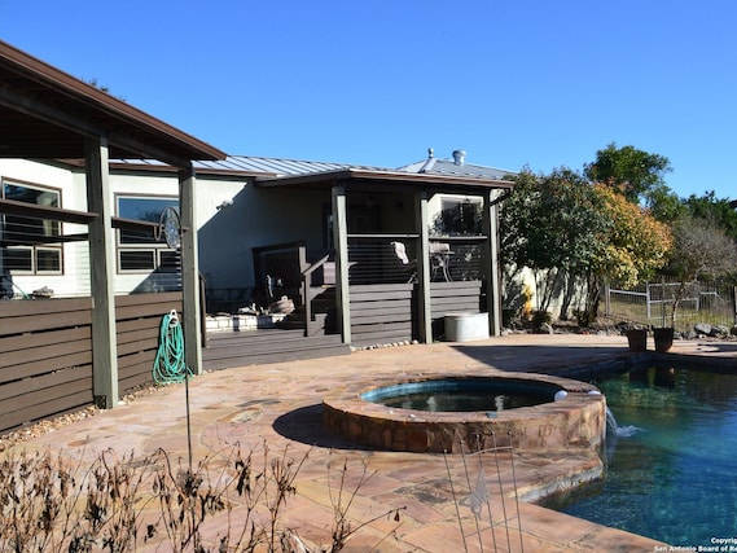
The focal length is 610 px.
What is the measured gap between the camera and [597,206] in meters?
15.6

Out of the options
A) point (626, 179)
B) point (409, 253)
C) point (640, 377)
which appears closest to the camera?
point (640, 377)

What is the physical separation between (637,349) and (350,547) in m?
9.11

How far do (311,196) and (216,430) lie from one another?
31.4 feet

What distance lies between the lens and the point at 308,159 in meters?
18.0

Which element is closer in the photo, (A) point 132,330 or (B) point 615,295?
(A) point 132,330

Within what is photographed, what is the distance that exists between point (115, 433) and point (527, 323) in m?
12.3

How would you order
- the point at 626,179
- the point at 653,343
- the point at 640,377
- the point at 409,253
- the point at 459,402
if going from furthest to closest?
the point at 626,179 → the point at 409,253 → the point at 653,343 → the point at 640,377 → the point at 459,402

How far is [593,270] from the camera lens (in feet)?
52.2

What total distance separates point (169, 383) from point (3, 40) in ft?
16.7

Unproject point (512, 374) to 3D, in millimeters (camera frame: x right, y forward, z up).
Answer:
(1690, 7243, -1159)

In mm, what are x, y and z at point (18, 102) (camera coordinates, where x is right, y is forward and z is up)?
(-3331, 5722, 1653)

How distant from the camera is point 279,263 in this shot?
13269mm

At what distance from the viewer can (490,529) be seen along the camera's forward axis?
3304 mm

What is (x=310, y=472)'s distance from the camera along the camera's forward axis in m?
4.47

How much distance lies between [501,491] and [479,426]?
3.83 ft

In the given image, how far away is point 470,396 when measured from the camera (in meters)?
7.23

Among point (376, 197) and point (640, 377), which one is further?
point (376, 197)

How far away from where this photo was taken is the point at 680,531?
381 centimetres

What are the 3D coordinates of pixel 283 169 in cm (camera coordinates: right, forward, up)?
(-218, 1546, 273)

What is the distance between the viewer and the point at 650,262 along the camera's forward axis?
1687 centimetres

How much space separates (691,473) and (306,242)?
964 centimetres

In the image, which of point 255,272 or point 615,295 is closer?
point 255,272
